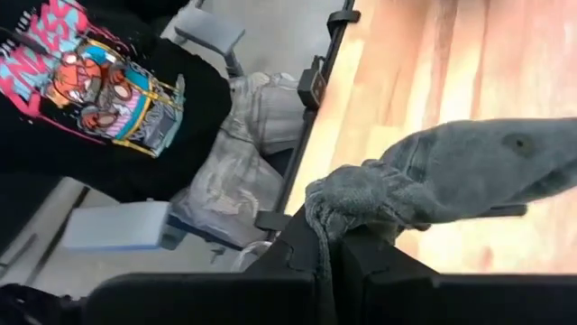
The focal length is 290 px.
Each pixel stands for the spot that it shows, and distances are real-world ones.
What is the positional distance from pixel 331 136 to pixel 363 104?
75 mm

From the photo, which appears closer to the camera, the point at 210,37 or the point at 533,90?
the point at 533,90

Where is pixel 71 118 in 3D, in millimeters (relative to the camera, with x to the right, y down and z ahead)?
(-435, -93, 573)

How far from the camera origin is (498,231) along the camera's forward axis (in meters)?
0.335

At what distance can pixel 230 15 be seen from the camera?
2180mm

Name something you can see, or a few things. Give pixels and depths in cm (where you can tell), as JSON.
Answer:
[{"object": "hat", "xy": [488, 167]}, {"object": "black printed shirt", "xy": [99, 90], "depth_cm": 58.8}]

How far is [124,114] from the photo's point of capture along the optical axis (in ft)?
2.036

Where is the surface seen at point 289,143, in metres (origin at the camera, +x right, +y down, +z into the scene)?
(0.001, -0.062, 0.816)

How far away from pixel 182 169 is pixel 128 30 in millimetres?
333

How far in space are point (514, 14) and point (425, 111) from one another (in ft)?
0.686

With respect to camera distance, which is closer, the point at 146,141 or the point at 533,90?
the point at 533,90

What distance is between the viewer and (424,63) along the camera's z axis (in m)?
0.459

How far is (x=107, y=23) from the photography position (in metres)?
0.599

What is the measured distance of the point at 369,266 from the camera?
0.061 meters

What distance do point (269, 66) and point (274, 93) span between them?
3.601 ft

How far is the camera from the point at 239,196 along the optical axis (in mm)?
715

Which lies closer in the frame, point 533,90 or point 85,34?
point 533,90

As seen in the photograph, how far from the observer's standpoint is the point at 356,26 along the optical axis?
539mm
